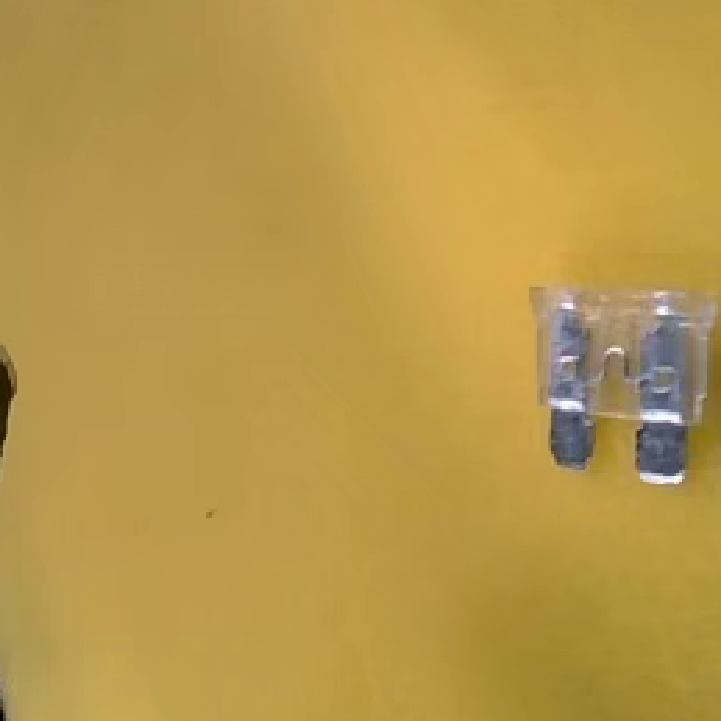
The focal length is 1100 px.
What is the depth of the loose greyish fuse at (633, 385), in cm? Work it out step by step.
True span ≈ 1.6 cm
Opposite edges: (540, 382), (707, 389)
Span in pixels = sqrt((707 - 540)^2 + (389 - 382)^2) = 167 px
Distance from the camera = focal length * true span / span in pixels = 1100 * 1.6 / 167 = 10.5 cm
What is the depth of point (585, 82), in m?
0.11
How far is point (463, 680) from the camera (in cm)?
11.9
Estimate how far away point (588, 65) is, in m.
0.11
